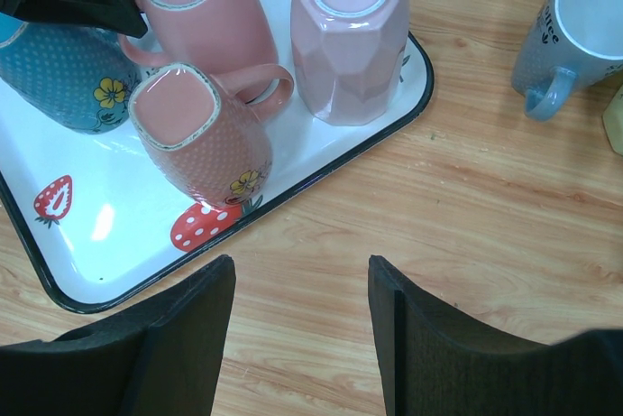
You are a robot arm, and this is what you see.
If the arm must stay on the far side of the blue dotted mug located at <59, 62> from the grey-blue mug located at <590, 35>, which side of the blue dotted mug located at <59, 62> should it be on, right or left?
left
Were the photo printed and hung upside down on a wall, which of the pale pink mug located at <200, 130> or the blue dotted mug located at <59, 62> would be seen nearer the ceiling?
the pale pink mug
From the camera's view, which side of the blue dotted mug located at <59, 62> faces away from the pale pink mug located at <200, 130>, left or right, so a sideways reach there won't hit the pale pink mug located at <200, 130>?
left
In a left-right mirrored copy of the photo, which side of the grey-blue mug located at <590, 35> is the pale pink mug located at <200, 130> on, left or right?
right
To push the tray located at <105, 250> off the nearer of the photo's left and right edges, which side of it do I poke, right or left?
right
